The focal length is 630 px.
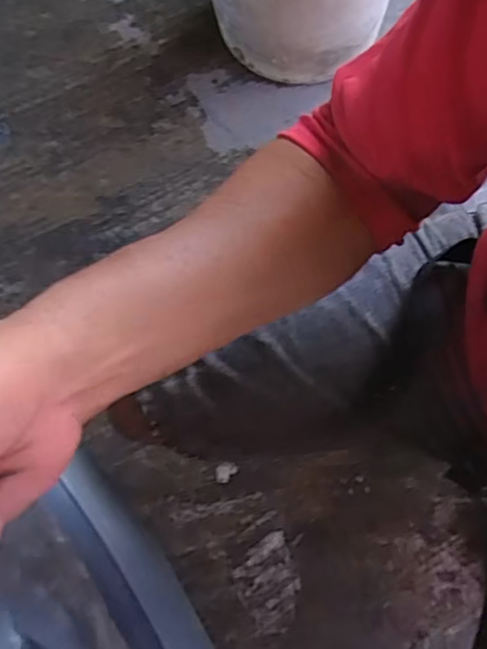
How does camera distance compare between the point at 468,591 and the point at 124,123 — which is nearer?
the point at 468,591

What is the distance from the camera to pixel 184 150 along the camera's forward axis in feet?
2.920

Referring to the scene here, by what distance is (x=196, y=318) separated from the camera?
0.307m

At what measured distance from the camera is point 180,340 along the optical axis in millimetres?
304

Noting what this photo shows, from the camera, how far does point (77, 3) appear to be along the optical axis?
3.078 ft

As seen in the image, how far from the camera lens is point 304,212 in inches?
13.16

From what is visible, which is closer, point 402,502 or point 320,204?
point 320,204

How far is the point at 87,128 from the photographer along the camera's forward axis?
90.3cm

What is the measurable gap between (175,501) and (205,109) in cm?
53.1

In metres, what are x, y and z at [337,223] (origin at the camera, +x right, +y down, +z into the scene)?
(0.054, -0.058, 0.347)

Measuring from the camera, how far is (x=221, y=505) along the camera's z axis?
82.2cm

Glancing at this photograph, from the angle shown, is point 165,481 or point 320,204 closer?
point 320,204

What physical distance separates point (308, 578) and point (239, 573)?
0.270ft

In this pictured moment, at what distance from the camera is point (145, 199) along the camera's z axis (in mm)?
884

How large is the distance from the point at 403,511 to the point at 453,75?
0.632m

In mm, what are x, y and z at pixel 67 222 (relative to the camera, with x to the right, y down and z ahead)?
(-237, -147, 884)

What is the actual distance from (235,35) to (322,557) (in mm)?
679

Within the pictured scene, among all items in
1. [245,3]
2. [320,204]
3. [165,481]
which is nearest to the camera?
[320,204]

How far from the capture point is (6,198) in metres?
0.899

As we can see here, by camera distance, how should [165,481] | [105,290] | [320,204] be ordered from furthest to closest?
1. [165,481]
2. [320,204]
3. [105,290]

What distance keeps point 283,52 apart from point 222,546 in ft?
2.078

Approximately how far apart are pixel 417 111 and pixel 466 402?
0.963 ft

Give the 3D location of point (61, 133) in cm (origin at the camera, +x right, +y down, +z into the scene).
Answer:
(-25.8, -27.9, 90.8)
